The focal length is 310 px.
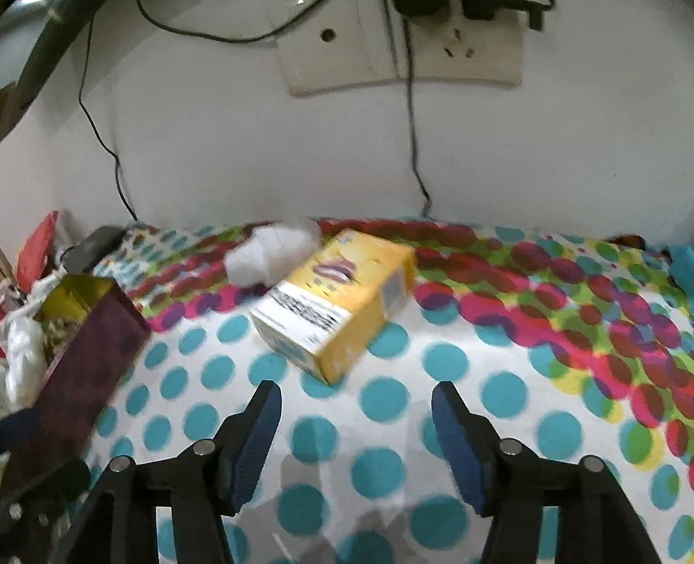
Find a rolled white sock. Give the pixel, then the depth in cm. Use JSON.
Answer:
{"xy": [270, 256], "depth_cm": 19.4}

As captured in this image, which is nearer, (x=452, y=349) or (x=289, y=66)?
(x=452, y=349)

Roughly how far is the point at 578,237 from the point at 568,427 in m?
0.17

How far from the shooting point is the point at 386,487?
0.341 ft

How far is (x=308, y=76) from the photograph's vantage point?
18.9cm

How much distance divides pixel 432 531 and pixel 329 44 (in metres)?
0.28

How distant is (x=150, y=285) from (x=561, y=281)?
0.35 m

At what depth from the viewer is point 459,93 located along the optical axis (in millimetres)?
170

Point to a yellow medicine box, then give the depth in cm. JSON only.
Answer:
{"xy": [335, 298], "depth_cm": 15.1}

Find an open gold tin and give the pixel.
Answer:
(88, 368)

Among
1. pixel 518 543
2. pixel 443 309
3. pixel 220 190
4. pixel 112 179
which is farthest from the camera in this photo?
pixel 112 179

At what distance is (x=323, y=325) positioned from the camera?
5.48 inches

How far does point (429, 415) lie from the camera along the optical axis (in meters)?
0.12

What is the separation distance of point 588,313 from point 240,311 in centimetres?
22.9

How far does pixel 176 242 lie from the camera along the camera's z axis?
1.033 ft

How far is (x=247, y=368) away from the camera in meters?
0.17

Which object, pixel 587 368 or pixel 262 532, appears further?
pixel 587 368

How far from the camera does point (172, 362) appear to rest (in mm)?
180

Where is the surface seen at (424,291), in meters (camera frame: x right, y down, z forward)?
(0.048, 0.006, 0.183)

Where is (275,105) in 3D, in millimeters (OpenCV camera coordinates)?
(-58, -144, 215)
